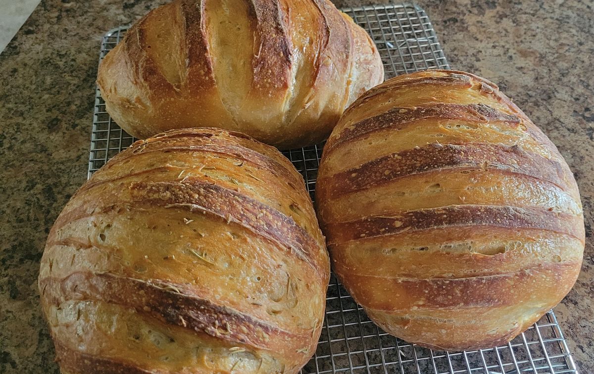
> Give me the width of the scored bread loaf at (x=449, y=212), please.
20.0 cm
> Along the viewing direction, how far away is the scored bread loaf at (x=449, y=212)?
41.9 cm
